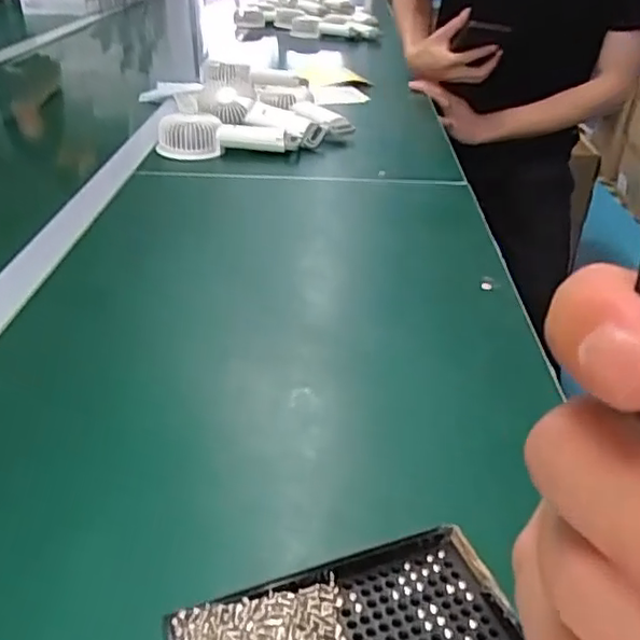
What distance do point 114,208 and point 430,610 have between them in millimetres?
514

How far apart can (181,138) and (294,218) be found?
0.749 ft

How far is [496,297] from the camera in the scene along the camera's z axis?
54.4 cm

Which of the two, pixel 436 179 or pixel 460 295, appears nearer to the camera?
pixel 460 295

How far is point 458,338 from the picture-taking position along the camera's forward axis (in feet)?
1.642

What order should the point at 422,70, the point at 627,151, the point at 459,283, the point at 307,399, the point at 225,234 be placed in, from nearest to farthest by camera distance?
the point at 307,399 → the point at 459,283 → the point at 225,234 → the point at 422,70 → the point at 627,151

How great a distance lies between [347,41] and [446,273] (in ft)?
3.459

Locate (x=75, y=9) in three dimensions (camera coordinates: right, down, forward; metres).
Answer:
(-0.617, -0.786, 1.658)

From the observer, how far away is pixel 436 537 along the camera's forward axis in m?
0.309

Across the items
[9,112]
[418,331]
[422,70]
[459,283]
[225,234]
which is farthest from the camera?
[9,112]

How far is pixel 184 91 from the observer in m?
1.033

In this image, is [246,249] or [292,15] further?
[292,15]

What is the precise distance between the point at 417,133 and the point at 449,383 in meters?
0.580

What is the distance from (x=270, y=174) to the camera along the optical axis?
76.8cm

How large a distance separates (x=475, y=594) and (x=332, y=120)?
27.76 inches

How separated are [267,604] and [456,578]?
8.7 cm

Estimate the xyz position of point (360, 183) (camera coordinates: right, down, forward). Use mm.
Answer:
(46, -155, 747)

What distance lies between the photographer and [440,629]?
10.84 inches

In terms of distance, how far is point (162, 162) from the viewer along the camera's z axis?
0.782 meters

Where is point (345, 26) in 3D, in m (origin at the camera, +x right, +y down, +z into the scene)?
(0.059, -0.681, 1.522)

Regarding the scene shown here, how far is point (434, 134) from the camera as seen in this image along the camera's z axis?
0.957 m

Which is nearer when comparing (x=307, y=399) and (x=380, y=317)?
(x=307, y=399)

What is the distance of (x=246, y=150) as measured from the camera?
817 millimetres
